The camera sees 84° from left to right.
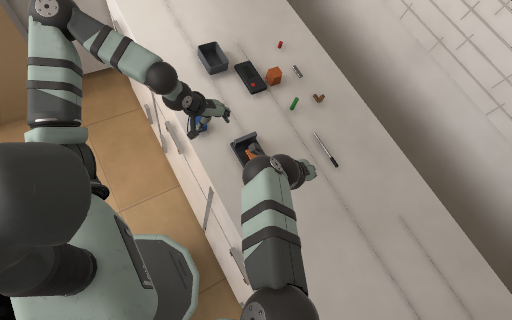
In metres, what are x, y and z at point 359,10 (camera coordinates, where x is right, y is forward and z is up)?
(0.579, 1.603, 0.836)

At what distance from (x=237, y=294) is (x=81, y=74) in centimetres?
124.7

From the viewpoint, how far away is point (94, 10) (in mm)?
1621

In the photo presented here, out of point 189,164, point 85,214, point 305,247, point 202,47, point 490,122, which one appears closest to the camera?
point 85,214

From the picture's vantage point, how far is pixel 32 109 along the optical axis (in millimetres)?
524

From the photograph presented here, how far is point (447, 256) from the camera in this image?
0.960 m

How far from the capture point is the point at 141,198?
5.627ft

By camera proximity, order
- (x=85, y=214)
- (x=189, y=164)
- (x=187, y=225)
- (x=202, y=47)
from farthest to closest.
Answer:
(x=187, y=225) → (x=189, y=164) → (x=202, y=47) → (x=85, y=214)

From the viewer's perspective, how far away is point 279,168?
1.505 ft

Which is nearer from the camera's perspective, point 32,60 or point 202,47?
point 32,60

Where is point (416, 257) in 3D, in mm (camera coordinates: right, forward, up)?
(524, 936, -318)

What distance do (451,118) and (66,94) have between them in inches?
61.83

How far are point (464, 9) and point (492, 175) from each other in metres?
0.752

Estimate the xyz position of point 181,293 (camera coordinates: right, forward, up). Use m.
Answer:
(-0.347, 1.337, -0.623)

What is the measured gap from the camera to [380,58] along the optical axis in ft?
5.274

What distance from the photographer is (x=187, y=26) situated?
114.5 cm

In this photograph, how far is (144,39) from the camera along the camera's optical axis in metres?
1.076

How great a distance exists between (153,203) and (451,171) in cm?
166.8

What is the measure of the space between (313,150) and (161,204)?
3.563 feet

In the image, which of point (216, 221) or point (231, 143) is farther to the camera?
point (216, 221)

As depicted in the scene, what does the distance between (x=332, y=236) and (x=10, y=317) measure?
0.777 meters

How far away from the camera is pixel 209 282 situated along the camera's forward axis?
5.261ft

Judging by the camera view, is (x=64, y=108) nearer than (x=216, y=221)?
Yes
